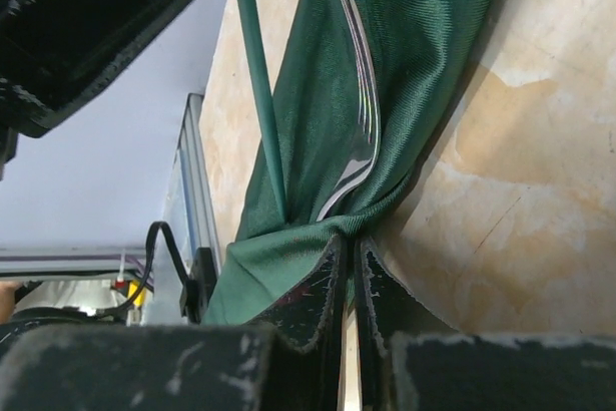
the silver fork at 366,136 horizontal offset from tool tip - Right by 0.2 in
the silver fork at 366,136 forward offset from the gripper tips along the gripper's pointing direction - 1.1 in
